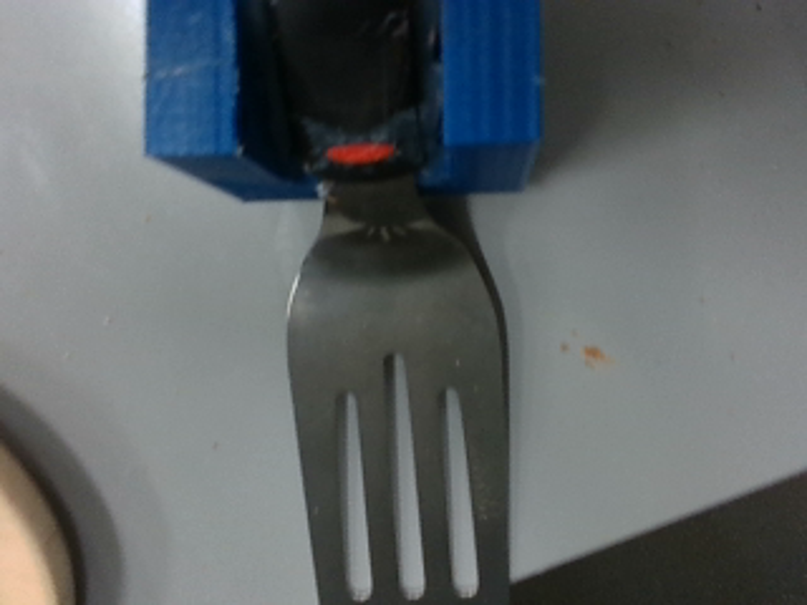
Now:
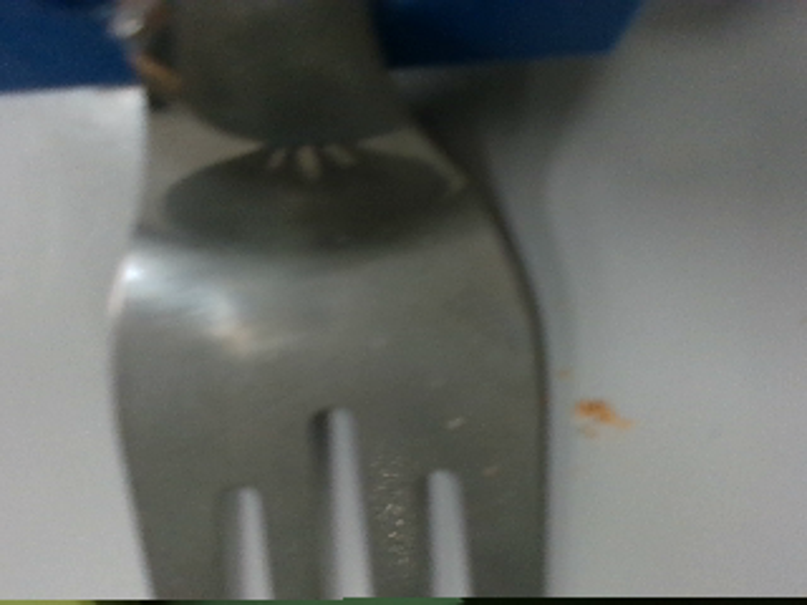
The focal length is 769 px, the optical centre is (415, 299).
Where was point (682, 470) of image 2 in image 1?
[641, 385]
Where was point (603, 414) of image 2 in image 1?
[596, 355]
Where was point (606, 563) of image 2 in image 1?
[603, 438]
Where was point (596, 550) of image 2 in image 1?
[597, 431]
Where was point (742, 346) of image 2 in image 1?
[669, 316]
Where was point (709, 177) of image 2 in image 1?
[644, 229]
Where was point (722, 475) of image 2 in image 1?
[664, 387]
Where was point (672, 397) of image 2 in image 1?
[633, 345]
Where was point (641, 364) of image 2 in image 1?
[615, 328]
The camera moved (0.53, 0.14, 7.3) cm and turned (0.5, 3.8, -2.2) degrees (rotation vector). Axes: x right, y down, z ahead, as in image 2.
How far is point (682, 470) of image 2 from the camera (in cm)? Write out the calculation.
Match in image 1: (641, 385)
Lens distortion: small
With the camera's turn undone = (641, 385) rotated by (-0.5, -3.8, 2.2) degrees = (583, 398)
Shift in x = 583 − 682 = -99 px
Pixels from centre = 583 − 415 = 168 px
Depth = (focal length × move right − pixels from centre × move ahead) ÷ shift = (769 × 0.53 − 168 × 7.3) ÷ (-99) = (407.57 − 1226.4) ÷ (-99) = -818.83 ÷ (-99) = 8.3 cm
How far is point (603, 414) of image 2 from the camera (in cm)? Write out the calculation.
Match in image 1: (596, 355)
Lens distortion: small
With the camera's turn undone = (596, 355) rotated by (-0.5, -3.8, 2.2) degrees = (541, 367)
Shift in x = 541 − 603 = -62 px
Pixels from centre = 541 − 415 = 126 px
Depth = (focal length × move right − pixels from centre × move ahead) ÷ shift = (769 × 0.53 − 126 × 7.3) ÷ (-62) = (407.57 − 919.8) ÷ (-62) = -512.23 ÷ (-62) = 8.3 cm
